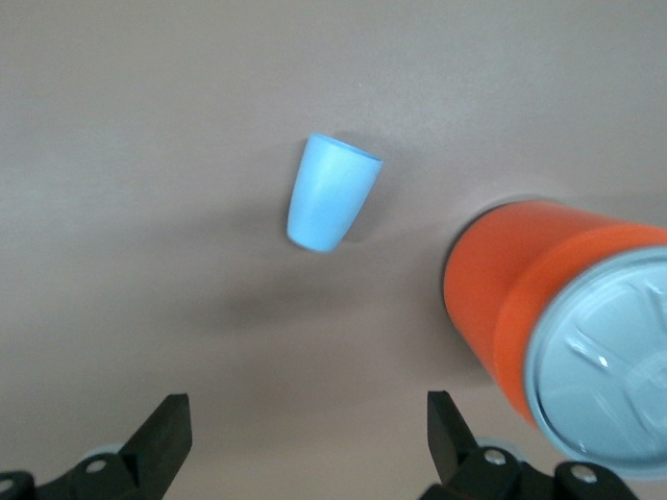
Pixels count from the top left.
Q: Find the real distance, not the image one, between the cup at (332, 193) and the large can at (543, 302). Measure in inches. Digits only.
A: 7.9
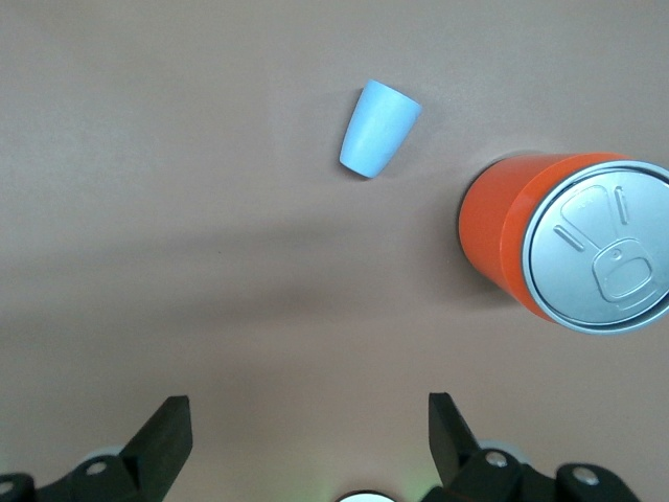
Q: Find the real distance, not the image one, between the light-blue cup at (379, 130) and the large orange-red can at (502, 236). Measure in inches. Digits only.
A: 7.6
